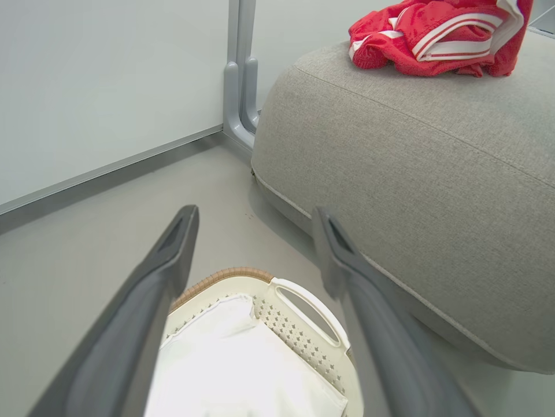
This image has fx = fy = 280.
What's the distance to the spot at pixel column 134, row 80 from the camera position, in millimeters? No need to be exact.
564 mm.
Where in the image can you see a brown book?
No brown book in this image.
Camera distance of the spot at pixel column 281, row 255, in millimeters? No need to be exact.
621 mm.
In terms of distance from the camera, does the spot at pixel column 165, row 245 exceed the seat seen at column 455, row 191?
Nope.
